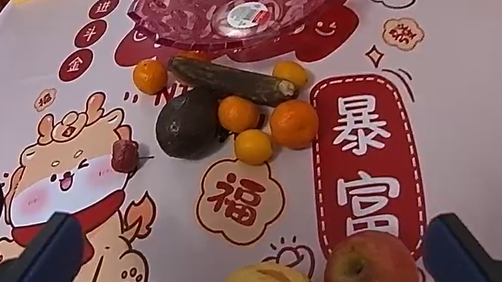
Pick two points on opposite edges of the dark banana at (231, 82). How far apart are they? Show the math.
True size ≈ 13.1 cm
Opposite edges: (168, 68), (296, 97)
Size in the image = √((296 − 168)² + (97 − 68)²) = 131 px
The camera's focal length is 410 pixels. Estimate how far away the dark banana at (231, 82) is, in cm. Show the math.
Distance from the camera = focal length × true size ÷ size in the image = 410 × 13.1 ÷ 131 = 41.0 cm
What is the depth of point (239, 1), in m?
0.555
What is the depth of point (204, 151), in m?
0.401
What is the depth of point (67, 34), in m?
0.601
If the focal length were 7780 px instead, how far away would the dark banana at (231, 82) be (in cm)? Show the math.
Distance from the camera = focal length × true size ÷ size in the image = 7780 × 13.1 ÷ 131 = 778.0 cm
